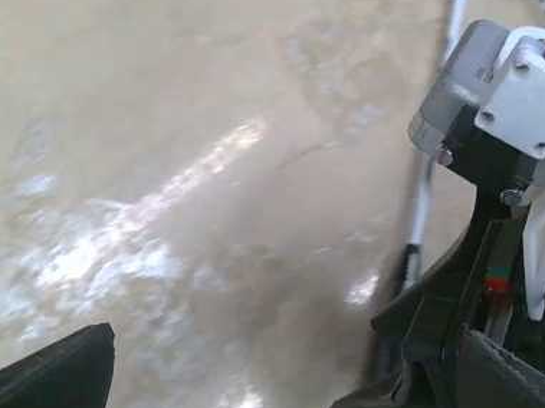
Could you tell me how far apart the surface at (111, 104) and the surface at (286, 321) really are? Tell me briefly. About 6.1 in.
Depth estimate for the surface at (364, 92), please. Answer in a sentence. That's 14.2 in.
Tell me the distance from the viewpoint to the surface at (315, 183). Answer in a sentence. I'd estimate 13.3 in.
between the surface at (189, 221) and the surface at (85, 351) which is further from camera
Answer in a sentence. My answer is the surface at (189, 221).
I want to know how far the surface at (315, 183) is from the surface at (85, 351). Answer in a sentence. I get 8.9 in.
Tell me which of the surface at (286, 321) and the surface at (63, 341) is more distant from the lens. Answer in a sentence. The surface at (286, 321) is farther.
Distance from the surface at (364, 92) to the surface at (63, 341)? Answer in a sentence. That's roughly 10.8 in.
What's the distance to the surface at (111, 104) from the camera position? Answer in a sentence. I'd say 12.4 in.
